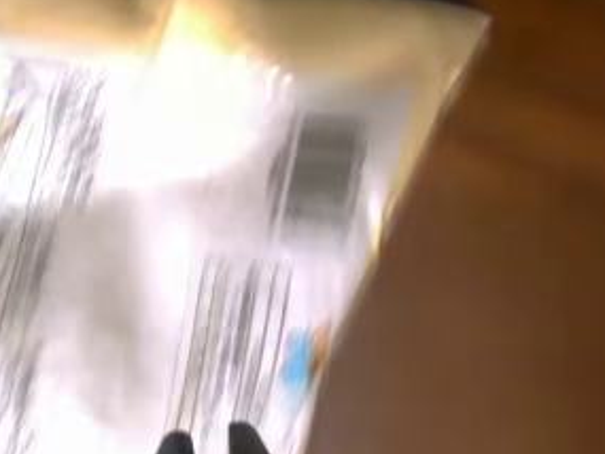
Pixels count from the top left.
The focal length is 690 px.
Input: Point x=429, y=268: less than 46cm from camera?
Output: yes
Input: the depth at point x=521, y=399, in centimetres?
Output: 22.2cm
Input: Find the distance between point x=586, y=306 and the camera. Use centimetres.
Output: 21.5cm
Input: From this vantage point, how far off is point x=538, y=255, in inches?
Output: 8.2in
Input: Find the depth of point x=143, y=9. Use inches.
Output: 6.2in
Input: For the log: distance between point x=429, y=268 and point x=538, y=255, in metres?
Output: 0.031m
